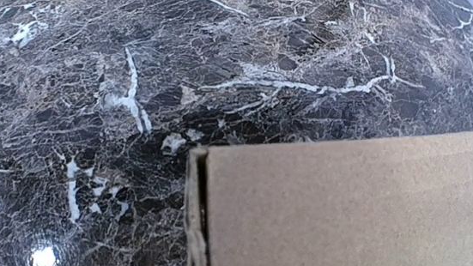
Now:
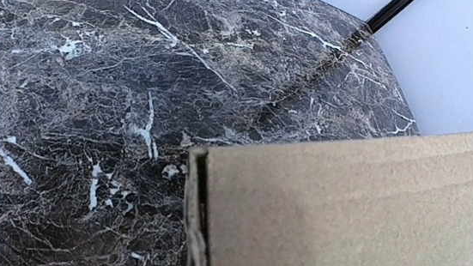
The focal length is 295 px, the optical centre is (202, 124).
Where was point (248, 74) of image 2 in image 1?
out of view
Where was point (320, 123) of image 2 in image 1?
[371, 31]
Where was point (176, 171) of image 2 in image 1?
[181, 141]
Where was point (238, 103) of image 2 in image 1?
[253, 29]
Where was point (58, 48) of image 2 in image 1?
[11, 38]
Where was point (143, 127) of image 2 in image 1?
[125, 94]
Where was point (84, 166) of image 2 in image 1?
[56, 168]
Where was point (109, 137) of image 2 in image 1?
[82, 121]
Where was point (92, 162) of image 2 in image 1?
[65, 160]
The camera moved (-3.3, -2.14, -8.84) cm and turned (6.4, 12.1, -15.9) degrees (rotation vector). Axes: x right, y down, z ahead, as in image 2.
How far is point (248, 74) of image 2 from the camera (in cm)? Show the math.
Same point in image 1: out of view, so can't triangulate
Depth: about 36.6 cm
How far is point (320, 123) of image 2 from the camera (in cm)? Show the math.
Same point in image 1: (371, 31)
Lens distortion: too large to triangulate
Depth: about 38.9 cm
